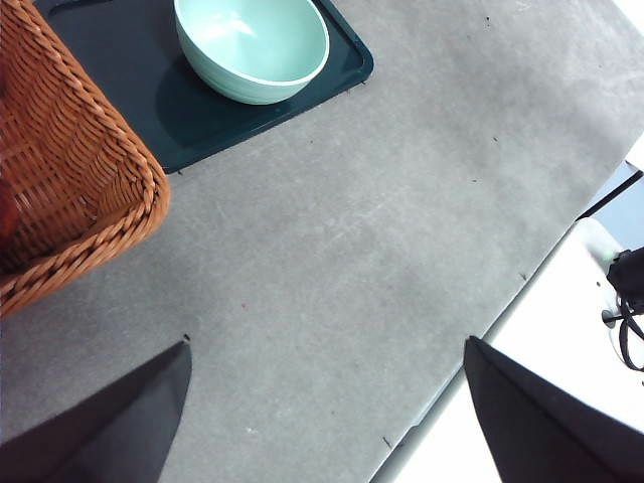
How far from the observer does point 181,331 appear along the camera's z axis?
11.80 inches

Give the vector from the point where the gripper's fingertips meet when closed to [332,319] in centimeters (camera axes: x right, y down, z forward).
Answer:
(0.1, 2.9, 22.4)

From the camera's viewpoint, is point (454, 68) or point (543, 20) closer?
point (454, 68)

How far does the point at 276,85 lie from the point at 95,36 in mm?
145

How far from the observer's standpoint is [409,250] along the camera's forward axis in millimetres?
402

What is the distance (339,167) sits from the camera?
1.328ft

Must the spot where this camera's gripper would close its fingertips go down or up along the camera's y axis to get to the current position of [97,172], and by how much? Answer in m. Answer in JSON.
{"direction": "up", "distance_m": 0.072}

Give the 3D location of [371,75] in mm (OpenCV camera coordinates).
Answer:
(43, -169, 467)

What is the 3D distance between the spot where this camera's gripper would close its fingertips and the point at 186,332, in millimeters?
203

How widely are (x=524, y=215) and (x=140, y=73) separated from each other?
38.7 cm

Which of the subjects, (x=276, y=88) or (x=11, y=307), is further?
(x=276, y=88)

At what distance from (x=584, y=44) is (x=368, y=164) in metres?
0.484

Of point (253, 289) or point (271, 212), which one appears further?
point (271, 212)

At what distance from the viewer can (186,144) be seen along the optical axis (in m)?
0.348

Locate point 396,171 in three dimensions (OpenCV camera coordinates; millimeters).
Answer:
(64, -67, 431)

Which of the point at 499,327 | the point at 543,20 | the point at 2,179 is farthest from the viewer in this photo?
the point at 543,20

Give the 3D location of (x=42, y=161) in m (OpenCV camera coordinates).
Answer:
(-0.185, -0.052, 0.296)

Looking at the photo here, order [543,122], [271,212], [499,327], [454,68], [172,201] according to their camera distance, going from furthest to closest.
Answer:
[543,122] > [454,68] > [499,327] > [271,212] > [172,201]

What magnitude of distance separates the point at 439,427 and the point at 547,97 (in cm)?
44.8

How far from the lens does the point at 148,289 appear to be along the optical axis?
30.1 cm

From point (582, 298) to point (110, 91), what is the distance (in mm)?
470

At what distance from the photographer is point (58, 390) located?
0.261 m

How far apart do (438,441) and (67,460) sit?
0.320 meters

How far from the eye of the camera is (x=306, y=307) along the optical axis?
34.2cm

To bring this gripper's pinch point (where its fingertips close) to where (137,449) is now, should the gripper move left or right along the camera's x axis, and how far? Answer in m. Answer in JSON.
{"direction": "left", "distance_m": 0.040}

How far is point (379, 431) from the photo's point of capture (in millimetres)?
329

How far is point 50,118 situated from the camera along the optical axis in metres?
0.283
